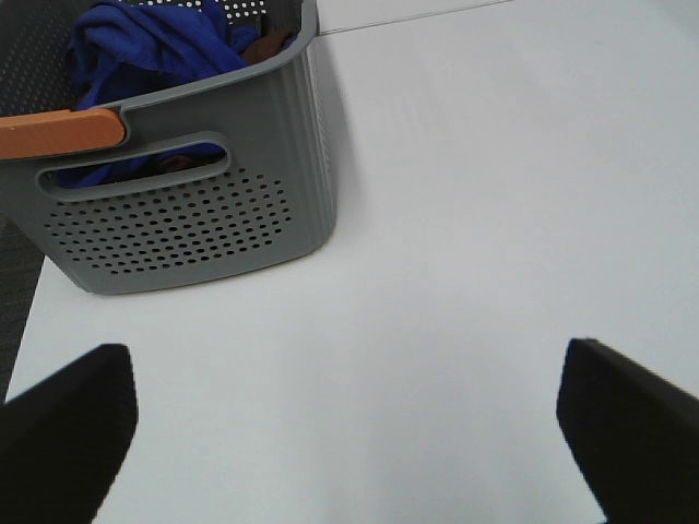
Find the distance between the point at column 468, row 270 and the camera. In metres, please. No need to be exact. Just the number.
0.44
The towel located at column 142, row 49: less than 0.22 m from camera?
nope
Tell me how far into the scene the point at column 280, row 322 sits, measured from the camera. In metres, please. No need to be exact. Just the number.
0.43
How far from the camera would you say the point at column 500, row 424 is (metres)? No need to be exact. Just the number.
0.36
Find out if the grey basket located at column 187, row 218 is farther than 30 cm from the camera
yep
